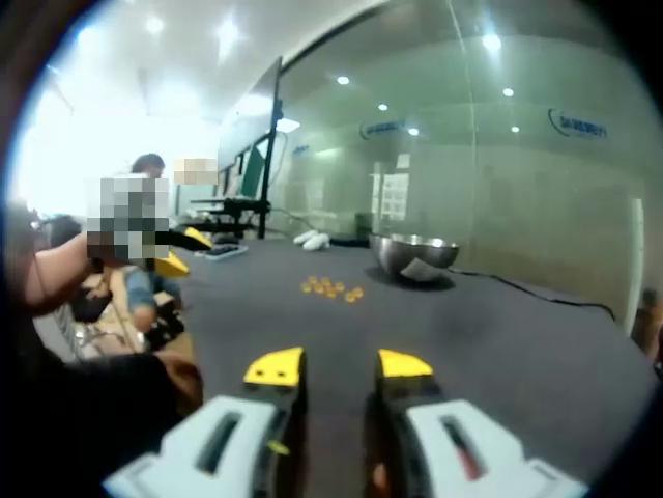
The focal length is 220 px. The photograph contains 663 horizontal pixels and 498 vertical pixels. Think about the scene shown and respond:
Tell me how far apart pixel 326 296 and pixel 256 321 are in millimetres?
129

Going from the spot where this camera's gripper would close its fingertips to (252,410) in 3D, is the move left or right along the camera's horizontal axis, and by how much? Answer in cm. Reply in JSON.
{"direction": "left", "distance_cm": 3.8}

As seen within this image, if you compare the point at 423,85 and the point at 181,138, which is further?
the point at 181,138

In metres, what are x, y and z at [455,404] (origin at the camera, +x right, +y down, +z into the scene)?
(0.039, 0.051, 0.052)

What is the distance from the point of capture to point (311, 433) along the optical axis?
0.318 feet

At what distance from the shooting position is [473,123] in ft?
1.816

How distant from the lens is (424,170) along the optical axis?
0.729 metres

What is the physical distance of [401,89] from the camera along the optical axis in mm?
732

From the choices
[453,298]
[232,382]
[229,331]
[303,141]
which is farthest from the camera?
[303,141]

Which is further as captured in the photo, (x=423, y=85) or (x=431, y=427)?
(x=423, y=85)

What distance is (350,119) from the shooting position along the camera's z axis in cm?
97.0

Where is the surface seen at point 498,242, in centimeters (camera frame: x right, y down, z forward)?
(49.7, -2.8, 55.1)

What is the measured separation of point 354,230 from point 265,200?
0.480m

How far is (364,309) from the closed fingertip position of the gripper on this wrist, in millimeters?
172

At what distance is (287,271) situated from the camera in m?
0.446

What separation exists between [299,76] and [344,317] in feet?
6.072

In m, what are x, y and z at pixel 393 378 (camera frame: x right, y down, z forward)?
(0.023, 0.054, 0.079)

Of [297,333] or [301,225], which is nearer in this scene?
[297,333]

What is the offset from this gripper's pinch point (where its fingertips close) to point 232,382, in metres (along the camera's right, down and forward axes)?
(-0.092, 0.043, 0.001)

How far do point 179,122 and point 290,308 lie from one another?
3.625 meters

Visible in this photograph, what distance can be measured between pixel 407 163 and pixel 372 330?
729mm

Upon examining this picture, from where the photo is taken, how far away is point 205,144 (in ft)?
8.330

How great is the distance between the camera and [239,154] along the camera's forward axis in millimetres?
1081

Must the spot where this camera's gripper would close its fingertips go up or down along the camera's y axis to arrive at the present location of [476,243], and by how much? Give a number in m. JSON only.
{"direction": "up", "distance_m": 0.081}

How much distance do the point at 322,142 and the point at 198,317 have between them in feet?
3.855

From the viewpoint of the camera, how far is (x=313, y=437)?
0.094m

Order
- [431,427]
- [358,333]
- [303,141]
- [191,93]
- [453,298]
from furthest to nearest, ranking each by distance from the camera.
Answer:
[191,93]
[303,141]
[453,298]
[358,333]
[431,427]
